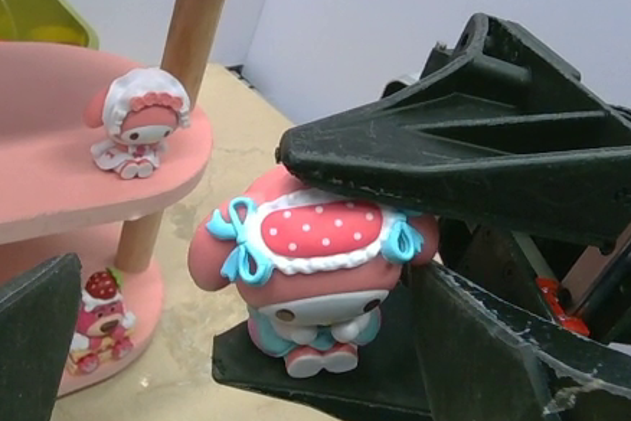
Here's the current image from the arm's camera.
Operator: How far to the left or right of where the gripper is pointing is the red dotted bonnet at pixel (309, 264)? Reply in plain English.
Robot: 1.5 centimeters to the right to line up with the red dotted bonnet at pixel (309, 264).
Operator: Quick one: depth of the red dotted bonnet at pixel (309, 264)? Answer in a sentence.
Robot: Its depth is about 11.8 centimeters.
